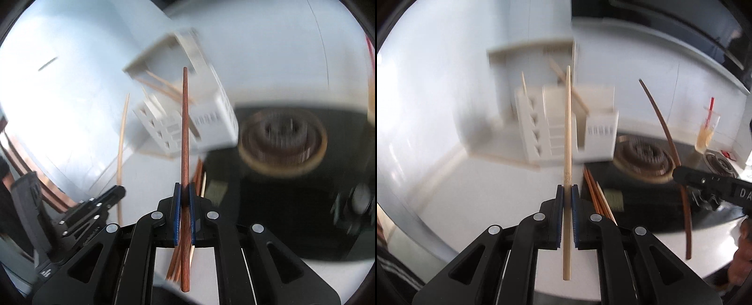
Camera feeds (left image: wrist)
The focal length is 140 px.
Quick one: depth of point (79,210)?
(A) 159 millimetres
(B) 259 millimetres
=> (A)
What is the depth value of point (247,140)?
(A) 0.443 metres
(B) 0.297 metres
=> (B)
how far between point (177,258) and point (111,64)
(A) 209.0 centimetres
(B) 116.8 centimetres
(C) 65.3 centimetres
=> (C)
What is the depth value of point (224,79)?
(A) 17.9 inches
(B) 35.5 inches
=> (A)
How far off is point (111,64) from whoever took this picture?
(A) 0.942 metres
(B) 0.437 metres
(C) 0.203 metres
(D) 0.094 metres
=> (B)
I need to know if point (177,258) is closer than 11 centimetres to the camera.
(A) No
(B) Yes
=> (A)
